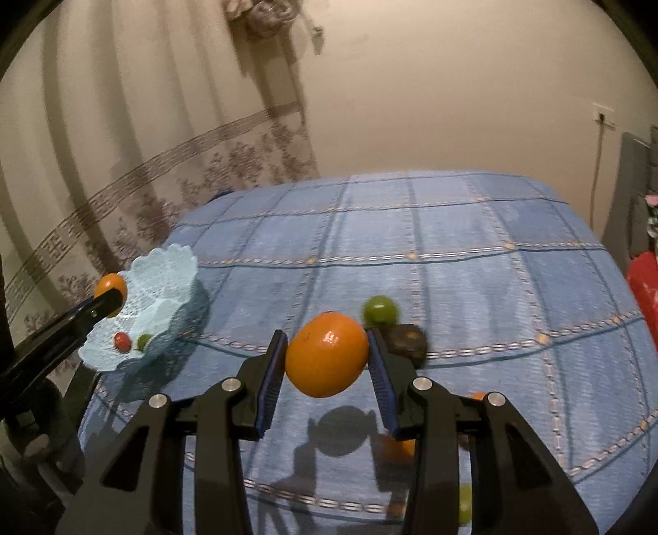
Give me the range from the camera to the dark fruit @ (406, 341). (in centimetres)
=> About 18.7cm.
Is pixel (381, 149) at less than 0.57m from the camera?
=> No.
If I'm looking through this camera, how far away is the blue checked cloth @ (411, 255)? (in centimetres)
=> About 29.2cm.
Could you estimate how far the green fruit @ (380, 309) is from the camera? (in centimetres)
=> About 21.1cm.
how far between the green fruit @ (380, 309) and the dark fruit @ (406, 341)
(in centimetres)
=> About 3.8cm.
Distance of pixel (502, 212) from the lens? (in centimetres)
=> About 30.2cm.
